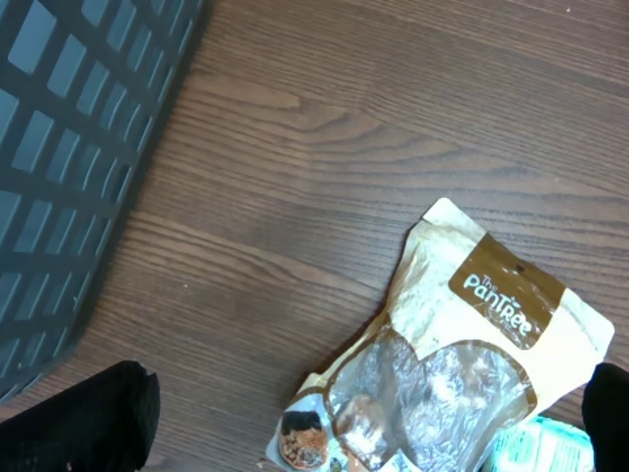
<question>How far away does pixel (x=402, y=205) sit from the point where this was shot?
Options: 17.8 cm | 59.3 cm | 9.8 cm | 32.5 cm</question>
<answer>32.5 cm</answer>
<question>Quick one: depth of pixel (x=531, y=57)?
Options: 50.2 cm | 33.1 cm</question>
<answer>33.1 cm</answer>
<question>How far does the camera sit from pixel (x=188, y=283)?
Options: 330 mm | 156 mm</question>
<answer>330 mm</answer>
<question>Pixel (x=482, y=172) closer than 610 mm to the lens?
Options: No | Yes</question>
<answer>Yes</answer>
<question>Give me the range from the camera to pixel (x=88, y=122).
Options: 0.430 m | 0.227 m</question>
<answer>0.227 m</answer>
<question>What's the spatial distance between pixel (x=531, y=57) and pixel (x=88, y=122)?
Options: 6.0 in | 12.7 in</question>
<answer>12.7 in</answer>
